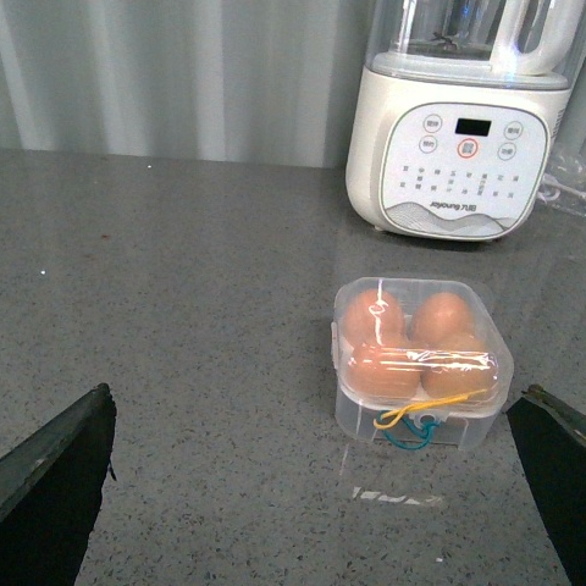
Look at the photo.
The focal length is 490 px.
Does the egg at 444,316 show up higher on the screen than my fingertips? yes
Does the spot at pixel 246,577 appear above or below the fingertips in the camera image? below
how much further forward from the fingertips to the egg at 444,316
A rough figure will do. approximately 191 millimetres
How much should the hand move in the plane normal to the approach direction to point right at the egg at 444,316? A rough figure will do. 106 millimetres right, 98 millimetres down
